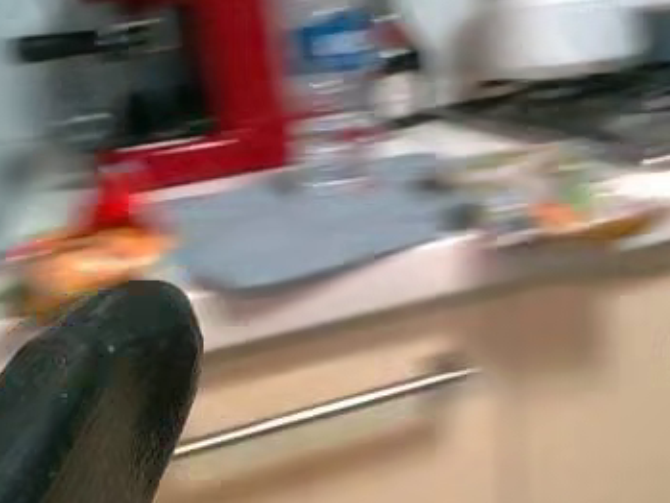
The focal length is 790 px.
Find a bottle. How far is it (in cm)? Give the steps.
Location: (333, 27)
Opposite edges: (297, 51), (372, 52)
Size in pixels = √((372 − 297)² + (52 − 51)²) = 75 px
True size ≈ 5.6 cm
Depth = focal length × true size / size in pixels = 790 × 5.6 / 75 = 59.0 cm
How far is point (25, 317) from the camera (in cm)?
39.7
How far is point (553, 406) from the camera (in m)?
0.57
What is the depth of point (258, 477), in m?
0.50
